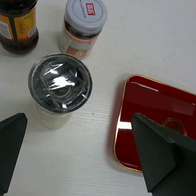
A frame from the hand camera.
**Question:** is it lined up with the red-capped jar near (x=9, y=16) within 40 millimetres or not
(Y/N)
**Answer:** N.

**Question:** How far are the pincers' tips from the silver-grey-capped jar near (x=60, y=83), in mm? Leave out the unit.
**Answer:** 55

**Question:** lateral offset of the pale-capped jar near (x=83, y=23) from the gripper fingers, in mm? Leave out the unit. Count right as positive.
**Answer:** 5

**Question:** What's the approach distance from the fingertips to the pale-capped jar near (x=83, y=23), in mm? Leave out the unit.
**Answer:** 152

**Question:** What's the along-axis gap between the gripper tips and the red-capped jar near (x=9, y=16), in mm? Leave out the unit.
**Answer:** 135

